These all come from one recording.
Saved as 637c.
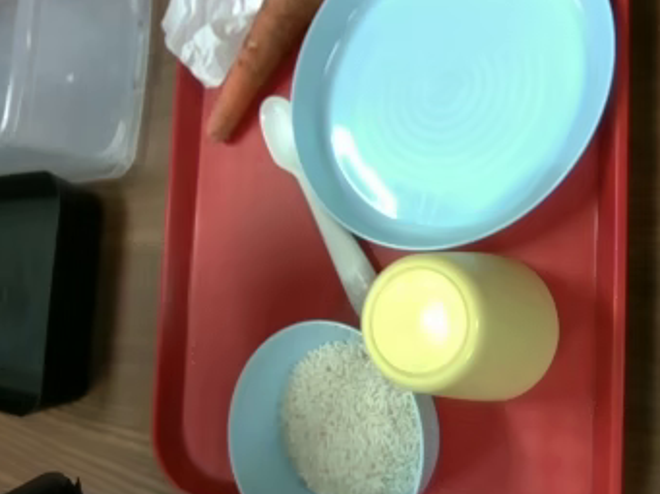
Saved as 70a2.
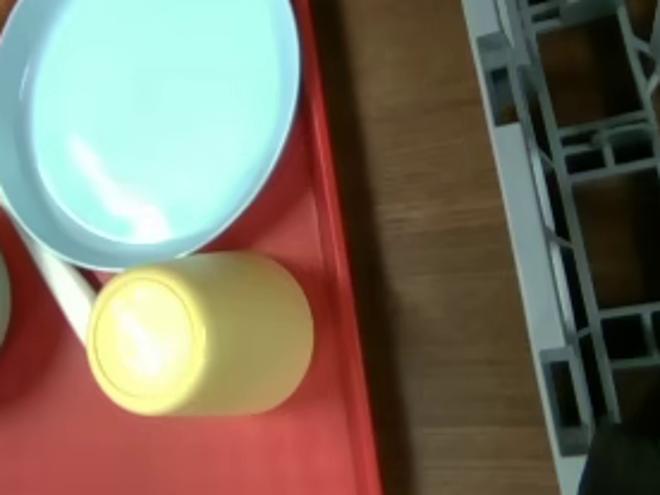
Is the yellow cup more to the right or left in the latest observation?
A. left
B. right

A.

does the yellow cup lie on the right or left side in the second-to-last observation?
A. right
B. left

A.

